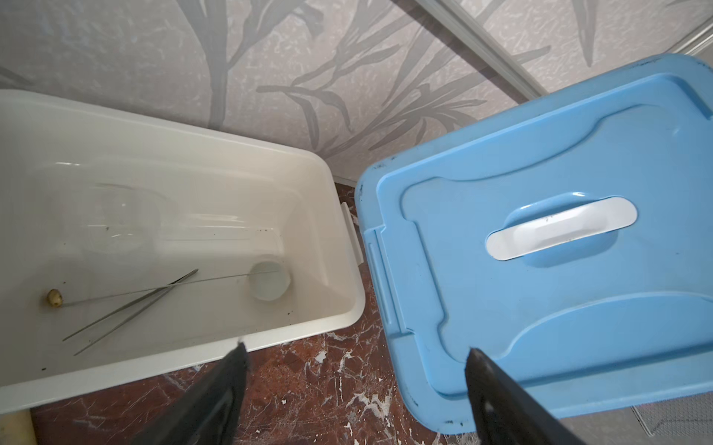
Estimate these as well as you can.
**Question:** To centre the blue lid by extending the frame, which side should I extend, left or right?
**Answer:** right

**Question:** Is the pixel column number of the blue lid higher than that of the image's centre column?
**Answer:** yes

